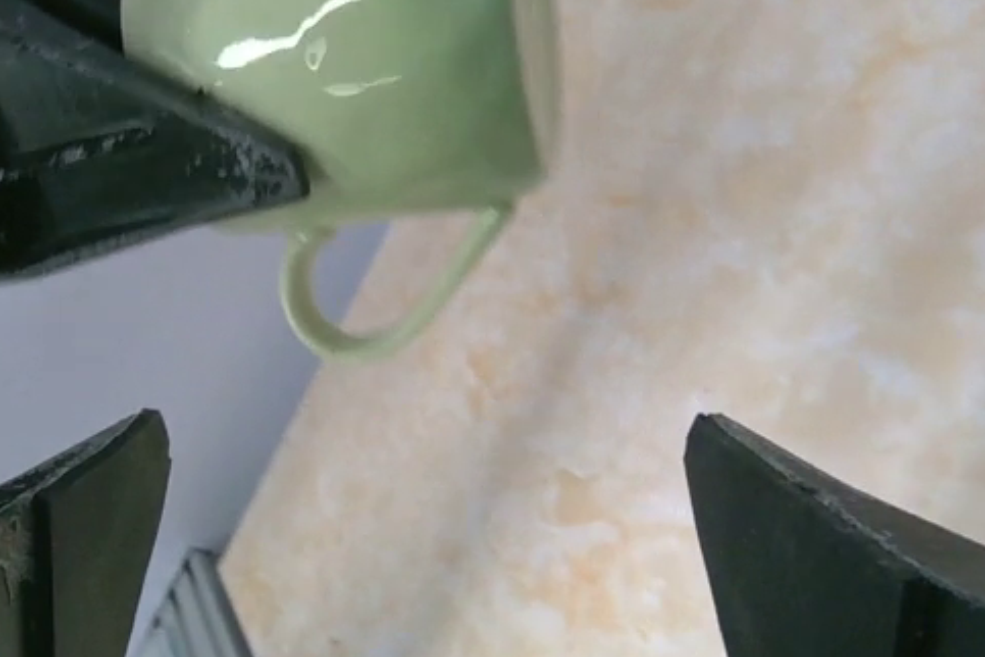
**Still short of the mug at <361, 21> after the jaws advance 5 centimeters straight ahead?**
yep

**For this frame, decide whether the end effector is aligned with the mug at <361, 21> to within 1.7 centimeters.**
nope

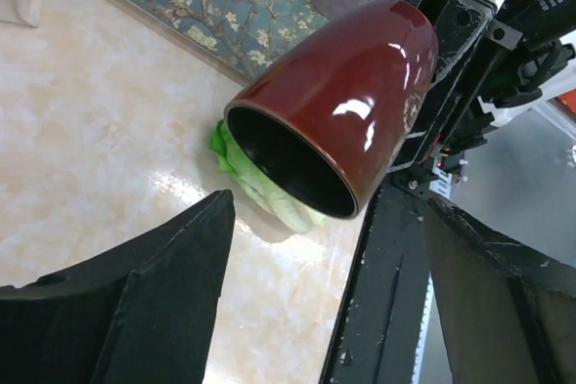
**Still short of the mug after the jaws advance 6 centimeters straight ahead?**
nope

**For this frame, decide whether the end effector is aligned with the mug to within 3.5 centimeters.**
yep

